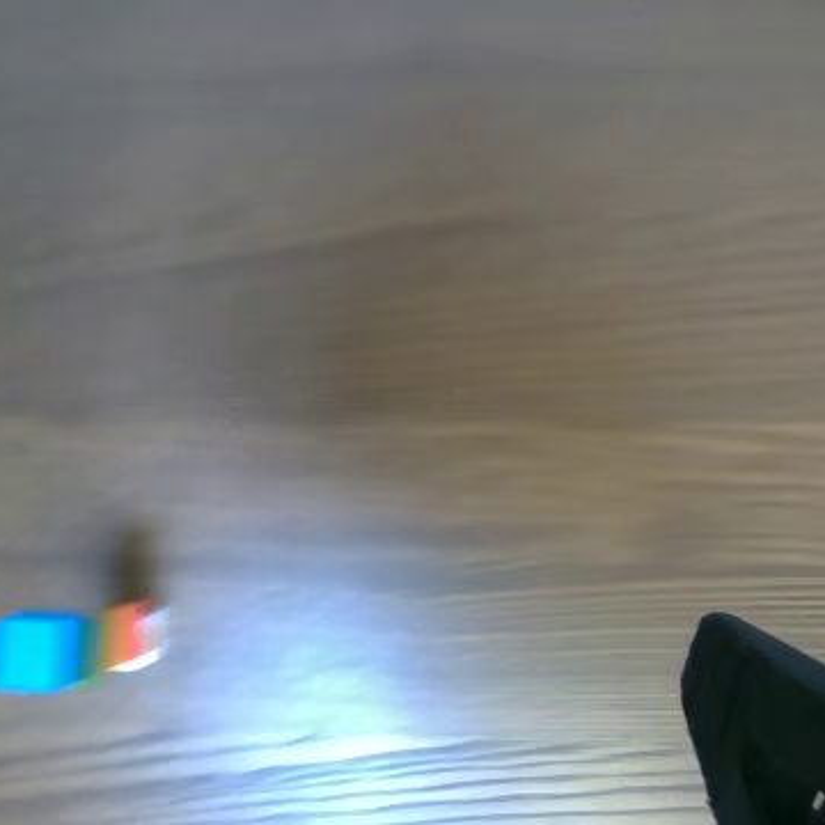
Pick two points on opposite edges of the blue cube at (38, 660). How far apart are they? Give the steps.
Real size ≈ 2.9 cm
Edge pixels: (38, 613), (38, 693)
Apparent size = 693 - 613 = 80 px
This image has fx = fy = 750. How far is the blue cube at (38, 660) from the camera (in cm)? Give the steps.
Distance = focal length × real size / apparent size = 750 × 2.9 / 80 = 27.2 cm
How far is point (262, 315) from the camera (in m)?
0.406
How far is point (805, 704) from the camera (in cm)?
7.6
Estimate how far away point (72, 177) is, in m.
0.423
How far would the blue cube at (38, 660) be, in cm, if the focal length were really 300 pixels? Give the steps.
Distance = focal length × real size / apparent size = 300 × 2.9 / 80 = 10.9 cm
